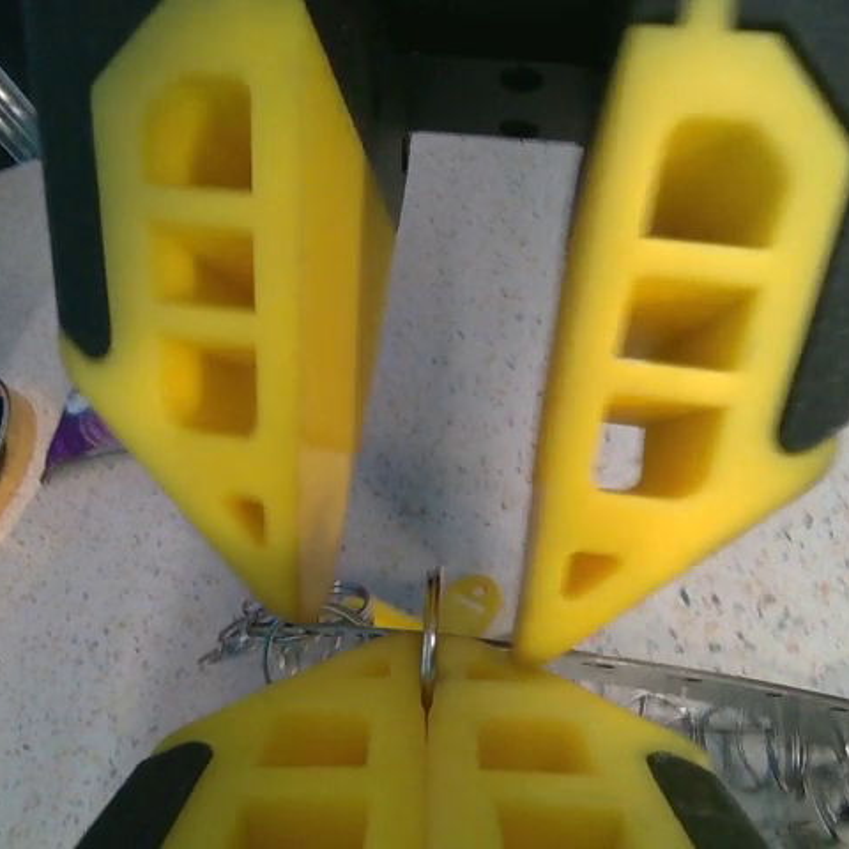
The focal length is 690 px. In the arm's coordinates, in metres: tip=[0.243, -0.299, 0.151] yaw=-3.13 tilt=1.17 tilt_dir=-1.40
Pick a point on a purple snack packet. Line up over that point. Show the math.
Purple snack packet: at (84, 437)
Going straight down, the gripper lands at: (428, 676)
Gap right in the image ≈ -0.232 m
Gap up in the image ≈ 0.180 m
Image right, in the arm's axes = (cos(yaw), sin(yaw)) = (cos(-3.13), sin(-3.13)) = (-1.000, -0.012)
Image up, in the arm's axes = (-sin(yaw), cos(yaw)) = (0.012, -1.000)
Move = gap right · image right + gap up · image up = -0.232 · (-1.000, -0.012) + 0.180 · (0.012, -1.000) = (0.234, -0.177) m
New position = tip + move = (0.243, -0.299) + (0.234, -0.177) = (0.477, -0.476) m
Length of the move = √(0.234² + (-0.177)²) = 0.293 m
Already lined up (within 0.02 m)? 0.293 ≥ 0.02, so no
